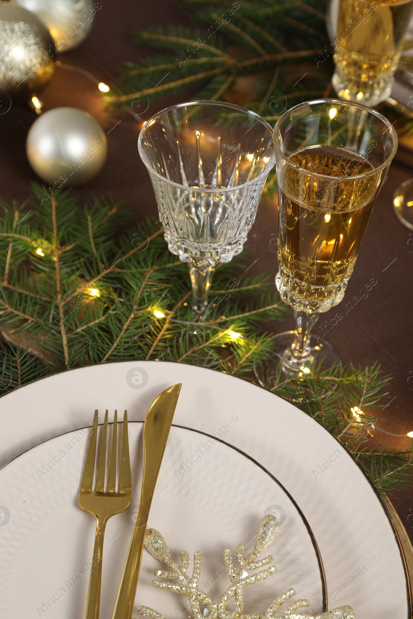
**Question:** Can I get the width of the empty crystal wine glass near column 205, row 181?
**Answer:** 72 millimeters

**Question:** Determine whether the pearl white ornament ball near column 66, row 147 is wider than 30 millimeters. Reply YES or NO.
**Answer:** YES

**Question:** The length of the wine glass base near column 293, row 364 is what?
**Answer:** 57 millimeters

**Question:** Could you estimate how far the fork tine near column 113, row 456 is from the camera?
**Answer:** 406 millimeters

**Question:** What's the camera's distance to the pearl white ornament ball near column 66, row 147?
**Answer:** 613 millimeters

**Question:** Quick question, how long is the fork tine near column 113, row 456?
**Answer:** 41 millimeters

